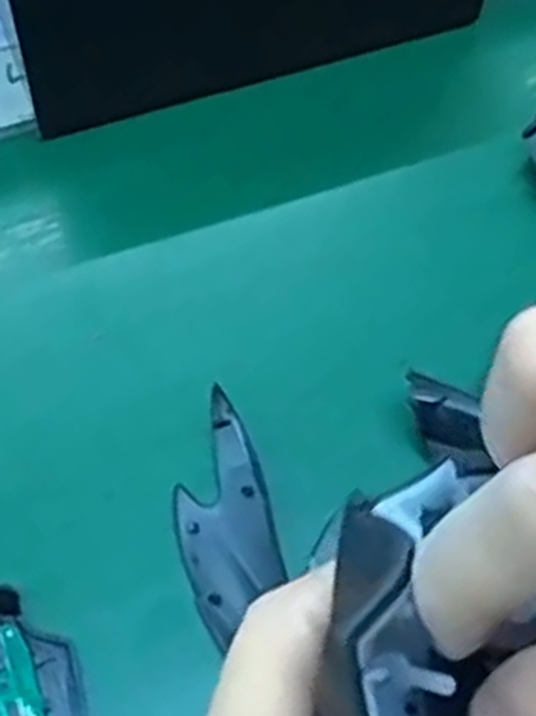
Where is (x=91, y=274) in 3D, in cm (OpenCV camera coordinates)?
(-7.3, -3.4, 39.5)

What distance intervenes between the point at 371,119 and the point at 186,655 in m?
0.264

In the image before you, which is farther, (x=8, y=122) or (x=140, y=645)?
(x=8, y=122)

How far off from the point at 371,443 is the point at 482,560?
226 millimetres

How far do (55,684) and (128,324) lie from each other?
13.4cm

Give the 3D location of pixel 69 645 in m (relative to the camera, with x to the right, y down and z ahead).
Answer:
(-0.067, 0.095, 0.330)

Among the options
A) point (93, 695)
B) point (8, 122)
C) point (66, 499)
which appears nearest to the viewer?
point (93, 695)

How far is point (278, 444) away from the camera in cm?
36.1

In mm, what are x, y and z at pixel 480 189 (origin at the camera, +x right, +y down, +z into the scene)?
(94, -75, 429)

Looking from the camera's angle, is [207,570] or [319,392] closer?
[207,570]

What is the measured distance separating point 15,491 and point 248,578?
91 mm

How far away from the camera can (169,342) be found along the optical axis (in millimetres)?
380

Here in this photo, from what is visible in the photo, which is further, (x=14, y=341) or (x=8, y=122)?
(x=8, y=122)

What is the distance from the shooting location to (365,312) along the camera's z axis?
39.7 centimetres

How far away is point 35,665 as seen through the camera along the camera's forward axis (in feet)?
1.063

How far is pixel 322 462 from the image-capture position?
14.23 inches

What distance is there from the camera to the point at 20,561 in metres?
0.344

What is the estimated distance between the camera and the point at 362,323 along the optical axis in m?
0.394

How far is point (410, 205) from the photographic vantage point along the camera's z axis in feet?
1.379

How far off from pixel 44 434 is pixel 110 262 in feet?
0.255

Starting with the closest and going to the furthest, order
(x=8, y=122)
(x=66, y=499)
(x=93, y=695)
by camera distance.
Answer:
(x=93, y=695), (x=66, y=499), (x=8, y=122)

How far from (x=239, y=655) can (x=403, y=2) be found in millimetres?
365

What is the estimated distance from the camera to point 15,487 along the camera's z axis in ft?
1.176
